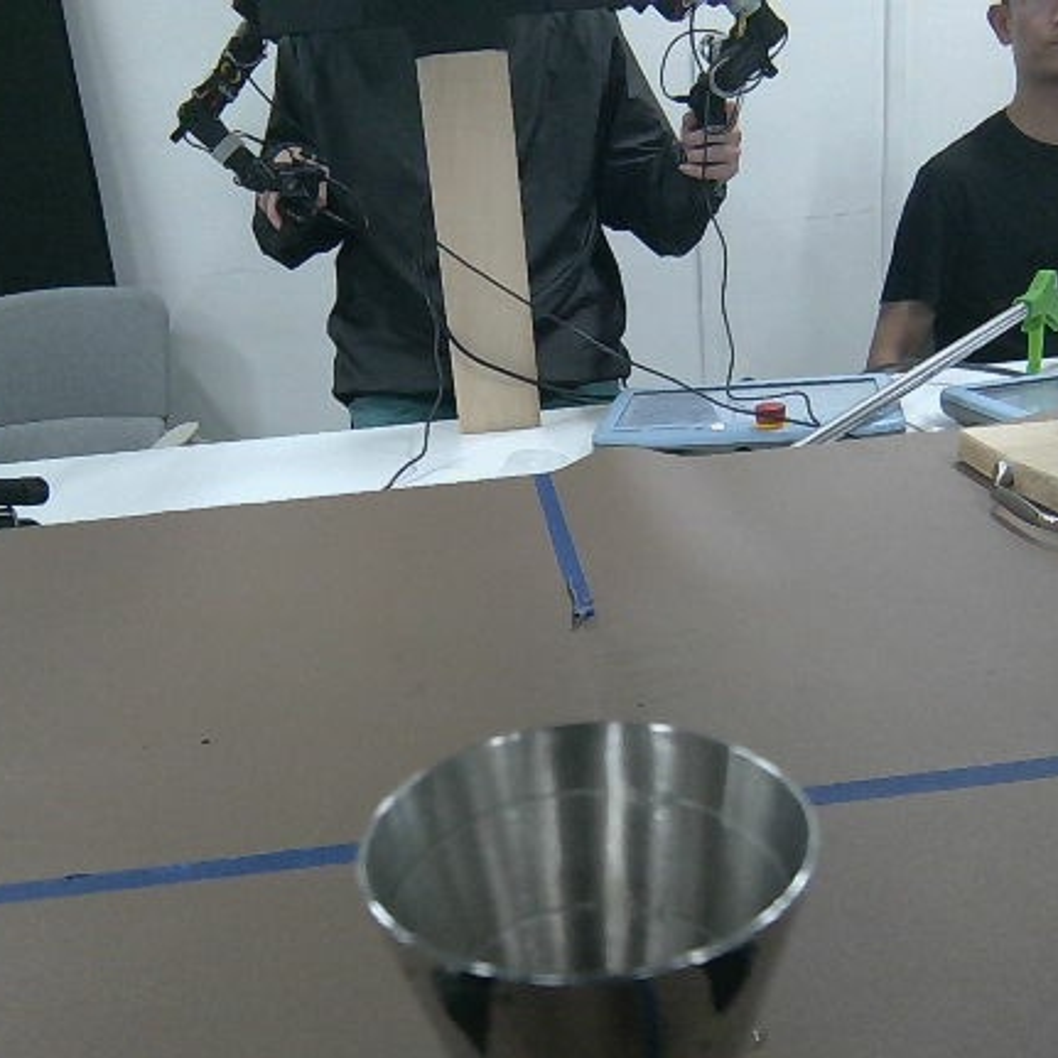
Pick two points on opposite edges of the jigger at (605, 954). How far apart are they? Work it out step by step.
Physical span ≈ 4.2 cm
Opposite edges: (359, 865), (754, 1008)
Span in the image = sqrt((754 - 359)^2 + (1008 - 865)^2) = 420 px
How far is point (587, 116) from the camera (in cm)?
154.6
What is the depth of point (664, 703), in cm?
40.5
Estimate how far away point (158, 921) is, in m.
0.311
